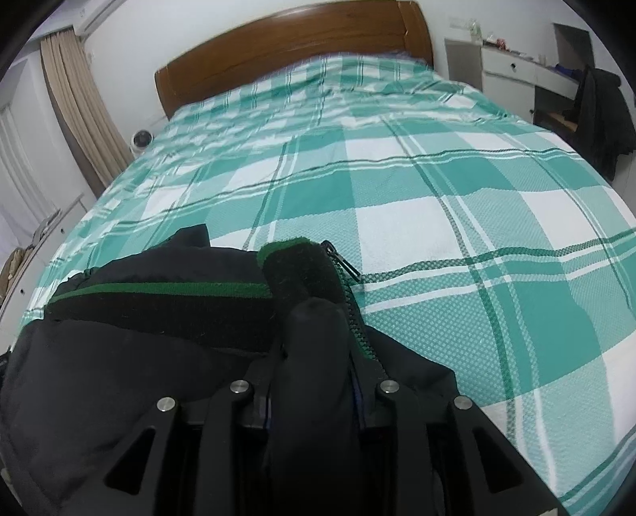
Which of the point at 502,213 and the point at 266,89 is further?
the point at 266,89

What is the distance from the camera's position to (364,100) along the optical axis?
1.981 ft

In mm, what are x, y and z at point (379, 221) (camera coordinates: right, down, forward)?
(49, -29, 190)

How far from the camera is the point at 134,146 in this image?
144.3cm

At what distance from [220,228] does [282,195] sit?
74 mm

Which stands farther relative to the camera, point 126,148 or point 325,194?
point 126,148

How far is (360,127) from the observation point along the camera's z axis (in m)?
0.38

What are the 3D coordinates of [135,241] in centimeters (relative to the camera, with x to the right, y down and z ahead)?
(-26.0, -2.9, 28.3)

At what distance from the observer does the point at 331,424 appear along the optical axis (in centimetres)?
6.5

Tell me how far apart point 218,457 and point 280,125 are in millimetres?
636

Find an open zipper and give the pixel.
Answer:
(350, 294)

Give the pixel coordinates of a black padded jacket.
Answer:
(118, 358)

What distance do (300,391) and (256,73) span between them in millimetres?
1687

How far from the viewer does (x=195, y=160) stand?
51.3 cm

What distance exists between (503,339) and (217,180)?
1.276ft

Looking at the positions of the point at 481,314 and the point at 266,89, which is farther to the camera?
the point at 266,89

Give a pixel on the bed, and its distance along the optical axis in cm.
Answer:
[438, 190], 20.1 cm

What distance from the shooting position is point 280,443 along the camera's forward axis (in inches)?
2.30

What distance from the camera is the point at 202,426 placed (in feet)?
0.19

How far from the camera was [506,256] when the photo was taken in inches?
5.31
